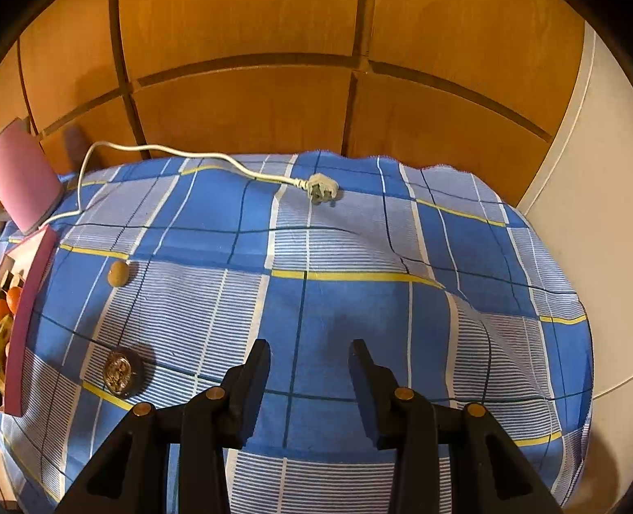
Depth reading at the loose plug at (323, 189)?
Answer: 293 millimetres.
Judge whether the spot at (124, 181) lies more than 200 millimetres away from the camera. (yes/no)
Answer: yes
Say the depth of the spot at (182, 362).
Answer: The spot at (182, 362) sits about 175 millimetres away.
